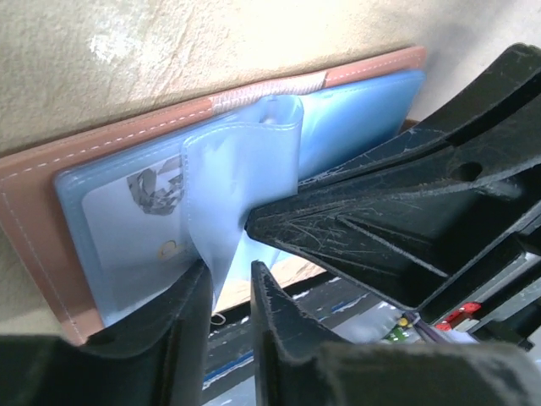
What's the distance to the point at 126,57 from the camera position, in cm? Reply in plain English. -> Looking through the camera, the point at 126,57 is about 8.1 centimeters away.
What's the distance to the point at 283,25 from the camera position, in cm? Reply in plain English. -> Looking through the camera, the point at 283,25 is about 10.4 centimeters away.
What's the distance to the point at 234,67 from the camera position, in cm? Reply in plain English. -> Looking through the camera, the point at 234,67 is about 10.2 centimeters away.
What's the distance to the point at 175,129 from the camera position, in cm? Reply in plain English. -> Looking through the camera, the point at 175,129 is about 10.0 centimeters away.
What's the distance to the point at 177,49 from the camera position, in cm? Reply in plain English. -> Looking through the camera, the point at 177,49 is about 8.8 centimeters away.
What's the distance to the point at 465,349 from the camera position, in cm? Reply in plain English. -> Looking through the camera, the point at 465,349 is about 3.4 centimeters away.
